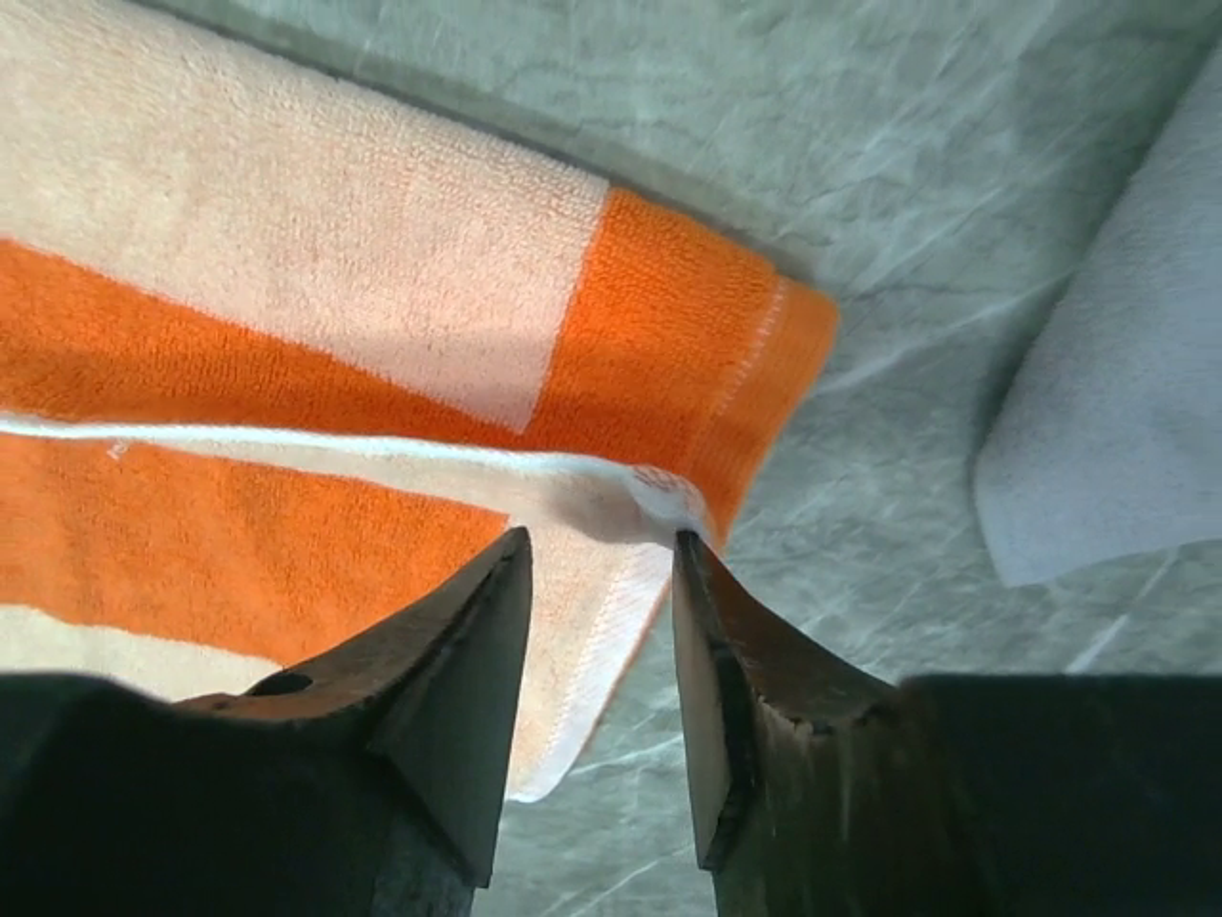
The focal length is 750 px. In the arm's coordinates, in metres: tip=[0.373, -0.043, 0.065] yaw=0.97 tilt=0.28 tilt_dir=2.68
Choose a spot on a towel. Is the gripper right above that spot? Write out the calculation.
Towel: at (329, 335)
Where the gripper would land: (612, 438)
Gap right in the image ≈ -0.067 m
Gap up in the image ≈ 0.025 m
Image right, in the arm's axes = (cos(yaw), sin(yaw)) = (cos(0.97), sin(0.97)) = (0.565, 0.825)
Image up, in the arm's axes = (-sin(yaw), cos(yaw)) = (-0.825, 0.565)
Move = gap right × image right + gap up × image up = -0.067 × (0.565, 0.825) + 0.025 × (-0.825, 0.565) = (-0.058, -0.041) m
Goal = tip + move = (0.373, -0.043) + (-0.058, -0.041) = (0.315, -0.084) m
Distance to move = √((-0.058)² + (-0.041)²) = 0.071 m
Lined up (within 0.02 m)? 0.071 ≥ 0.02, so no
